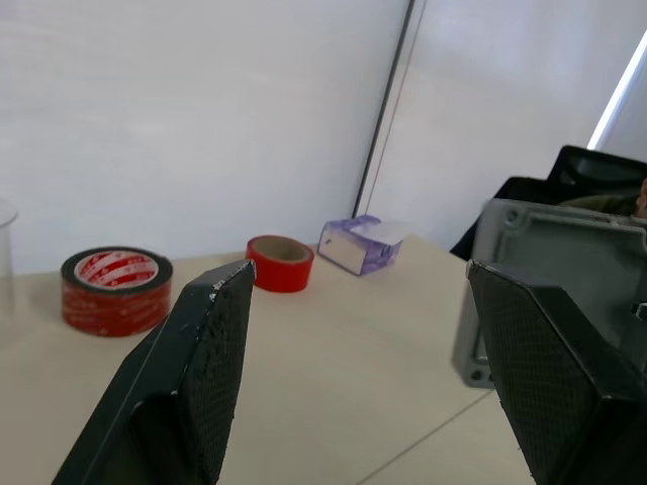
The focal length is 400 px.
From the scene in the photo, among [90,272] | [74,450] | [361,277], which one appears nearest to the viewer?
[74,450]

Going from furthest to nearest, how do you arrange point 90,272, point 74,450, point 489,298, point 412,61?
point 412,61 > point 90,272 > point 489,298 > point 74,450

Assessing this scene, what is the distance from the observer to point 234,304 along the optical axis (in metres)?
0.083

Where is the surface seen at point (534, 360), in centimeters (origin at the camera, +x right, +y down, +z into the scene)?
(3.8, 2.1, 7.1)

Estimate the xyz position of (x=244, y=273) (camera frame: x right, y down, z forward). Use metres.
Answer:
(-0.019, 0.007, 0.093)

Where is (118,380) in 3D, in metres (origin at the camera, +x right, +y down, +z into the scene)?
(-0.031, 0.021, 0.060)

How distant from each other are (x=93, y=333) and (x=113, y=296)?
0.047 meters

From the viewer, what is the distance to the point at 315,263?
0.661 metres

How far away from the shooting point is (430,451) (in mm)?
347

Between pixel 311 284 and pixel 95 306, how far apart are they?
0.291 meters

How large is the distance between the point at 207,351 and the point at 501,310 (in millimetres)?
61

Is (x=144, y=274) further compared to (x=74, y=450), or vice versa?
(x=144, y=274)

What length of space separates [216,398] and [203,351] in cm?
1.2

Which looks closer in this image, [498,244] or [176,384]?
[176,384]

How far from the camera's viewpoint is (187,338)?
64 mm

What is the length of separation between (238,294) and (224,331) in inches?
0.46

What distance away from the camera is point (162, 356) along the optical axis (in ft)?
0.202

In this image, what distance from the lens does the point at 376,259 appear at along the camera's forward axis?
675 mm

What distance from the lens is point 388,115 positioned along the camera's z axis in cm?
103.0

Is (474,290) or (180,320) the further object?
(474,290)

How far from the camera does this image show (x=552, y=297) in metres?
0.073

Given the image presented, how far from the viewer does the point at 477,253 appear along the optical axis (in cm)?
11.7
